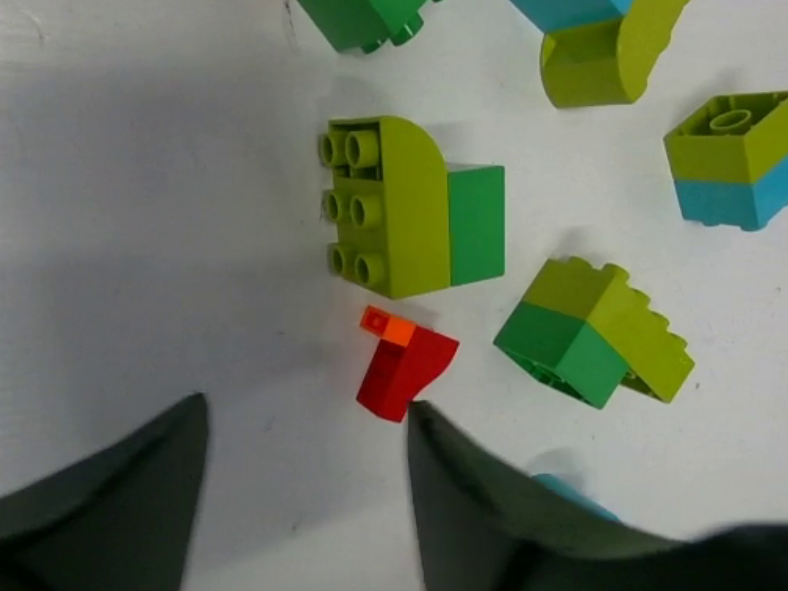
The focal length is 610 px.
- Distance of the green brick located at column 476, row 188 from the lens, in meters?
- The depth of the green brick located at column 476, row 188 is 0.167 meters.
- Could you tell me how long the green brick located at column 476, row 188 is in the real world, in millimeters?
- In real life, the green brick located at column 476, row 188 is about 31 millimeters long.
